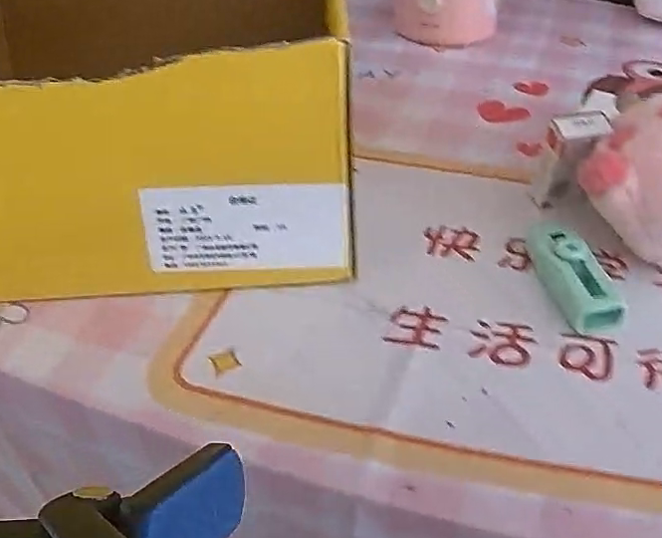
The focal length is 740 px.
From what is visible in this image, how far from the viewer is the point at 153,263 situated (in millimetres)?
333

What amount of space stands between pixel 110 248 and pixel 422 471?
16.9cm

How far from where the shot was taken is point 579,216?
375 millimetres

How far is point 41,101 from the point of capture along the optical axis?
27.9 centimetres

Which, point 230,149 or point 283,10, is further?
point 283,10

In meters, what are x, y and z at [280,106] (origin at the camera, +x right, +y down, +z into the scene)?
(-0.021, -0.063, 0.286)

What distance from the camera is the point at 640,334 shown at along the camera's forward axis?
1.002ft

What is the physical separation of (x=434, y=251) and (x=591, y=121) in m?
0.10

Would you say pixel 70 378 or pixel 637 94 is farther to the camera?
pixel 637 94

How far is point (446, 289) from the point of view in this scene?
0.34 meters

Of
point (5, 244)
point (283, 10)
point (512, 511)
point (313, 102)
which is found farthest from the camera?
point (283, 10)

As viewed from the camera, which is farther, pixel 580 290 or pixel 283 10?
pixel 283 10

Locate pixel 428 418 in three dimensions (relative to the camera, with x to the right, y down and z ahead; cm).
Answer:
(3.6, 5.7, 27.9)

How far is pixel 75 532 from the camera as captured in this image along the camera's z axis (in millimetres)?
85

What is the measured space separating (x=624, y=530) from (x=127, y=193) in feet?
0.78

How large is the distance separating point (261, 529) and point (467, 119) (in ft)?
0.96

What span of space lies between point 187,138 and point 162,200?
3.3 centimetres

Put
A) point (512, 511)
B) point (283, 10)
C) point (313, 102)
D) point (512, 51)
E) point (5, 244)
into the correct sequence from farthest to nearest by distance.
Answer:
point (512, 51) → point (283, 10) → point (5, 244) → point (313, 102) → point (512, 511)

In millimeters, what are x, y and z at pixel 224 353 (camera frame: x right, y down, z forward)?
(-46, 35, 313)

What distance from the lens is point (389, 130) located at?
0.46 m

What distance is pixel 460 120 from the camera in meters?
0.47

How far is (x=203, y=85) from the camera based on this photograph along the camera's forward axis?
0.28 meters

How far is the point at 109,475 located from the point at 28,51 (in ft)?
1.02
